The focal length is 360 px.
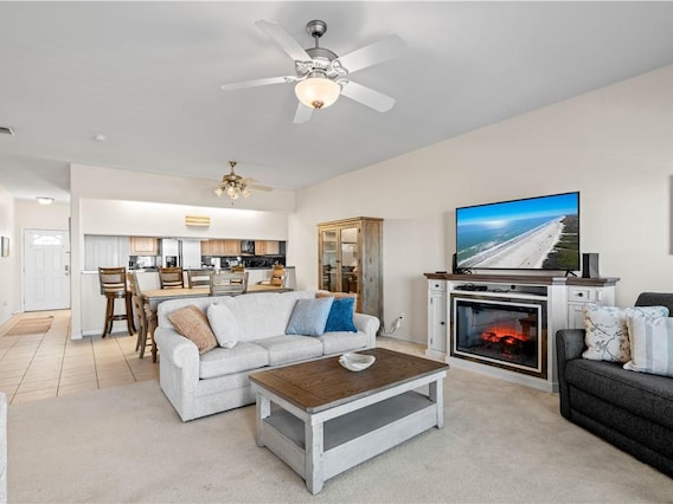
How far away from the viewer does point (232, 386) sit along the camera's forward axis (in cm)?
280

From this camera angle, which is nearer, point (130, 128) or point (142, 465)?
point (142, 465)

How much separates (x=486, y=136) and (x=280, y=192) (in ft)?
14.7

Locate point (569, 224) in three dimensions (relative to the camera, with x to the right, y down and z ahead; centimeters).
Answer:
(214, -26, 337)

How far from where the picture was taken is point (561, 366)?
2.66 m

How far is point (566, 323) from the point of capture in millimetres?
3244

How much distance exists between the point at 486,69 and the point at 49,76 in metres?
3.49

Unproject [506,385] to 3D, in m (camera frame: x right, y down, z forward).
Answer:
(1.59, 1.25, 3.42)

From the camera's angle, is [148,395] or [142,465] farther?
[148,395]

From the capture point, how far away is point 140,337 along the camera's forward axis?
14.4 feet

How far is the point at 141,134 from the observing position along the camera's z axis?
4211 mm

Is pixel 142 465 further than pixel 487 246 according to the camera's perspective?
No

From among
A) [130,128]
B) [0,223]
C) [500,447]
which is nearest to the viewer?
[500,447]

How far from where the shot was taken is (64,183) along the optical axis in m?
6.70

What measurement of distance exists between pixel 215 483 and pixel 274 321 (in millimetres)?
1725

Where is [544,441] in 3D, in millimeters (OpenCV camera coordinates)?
(1342, 1229, 2365)

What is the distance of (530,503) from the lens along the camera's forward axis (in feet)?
5.83

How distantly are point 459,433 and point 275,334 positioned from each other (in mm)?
1833

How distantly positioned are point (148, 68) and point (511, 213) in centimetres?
359

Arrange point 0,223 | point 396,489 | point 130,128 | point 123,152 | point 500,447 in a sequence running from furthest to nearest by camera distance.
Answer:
point 0,223
point 123,152
point 130,128
point 500,447
point 396,489

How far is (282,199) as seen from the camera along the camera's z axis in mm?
7599

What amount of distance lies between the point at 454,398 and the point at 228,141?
12.5ft

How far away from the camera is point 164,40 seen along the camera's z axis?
2437 millimetres
